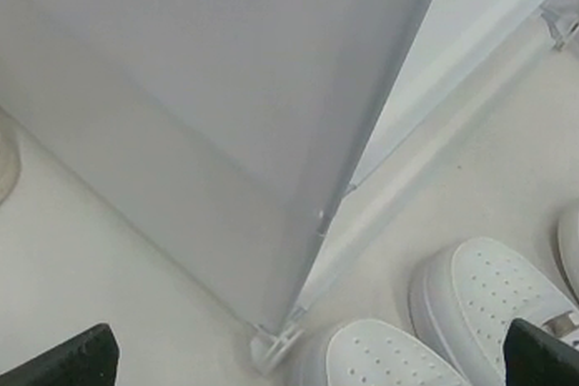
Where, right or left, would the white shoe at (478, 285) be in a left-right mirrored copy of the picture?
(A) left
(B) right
(A)
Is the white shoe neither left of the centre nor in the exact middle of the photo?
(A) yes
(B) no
(A)
